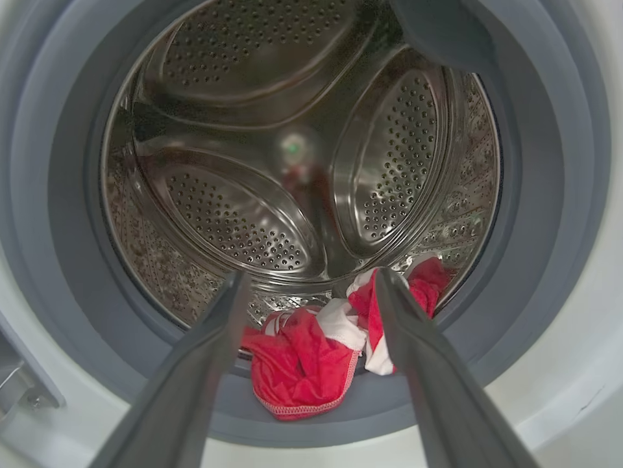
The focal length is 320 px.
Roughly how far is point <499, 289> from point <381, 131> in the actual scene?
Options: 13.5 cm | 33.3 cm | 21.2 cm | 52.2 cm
33.3 cm
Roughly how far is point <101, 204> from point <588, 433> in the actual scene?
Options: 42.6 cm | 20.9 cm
42.6 cm
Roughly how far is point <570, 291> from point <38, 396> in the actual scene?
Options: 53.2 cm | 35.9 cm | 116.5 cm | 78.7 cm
35.9 cm
